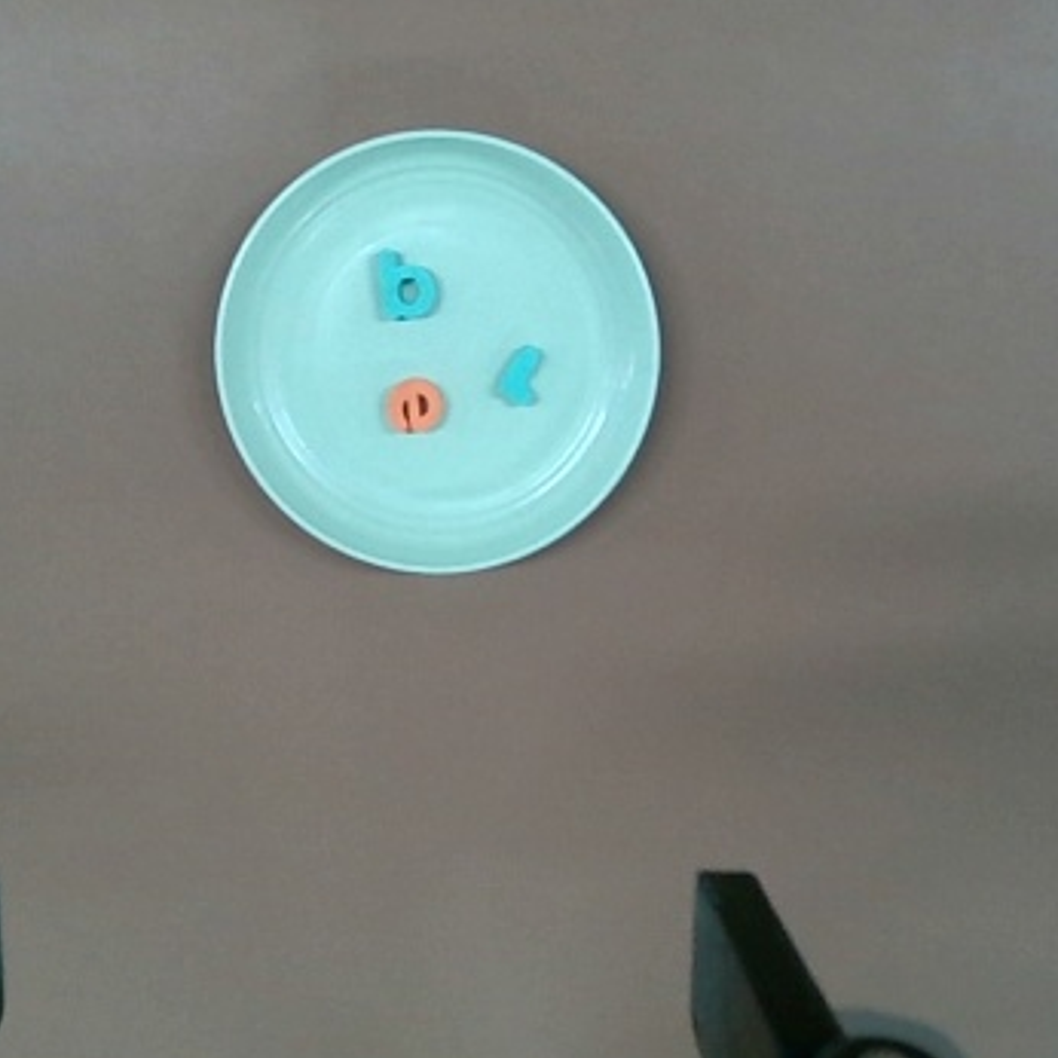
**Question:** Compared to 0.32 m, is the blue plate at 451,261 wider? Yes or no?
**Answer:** No.

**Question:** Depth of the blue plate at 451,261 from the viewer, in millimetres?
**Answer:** 540 mm.

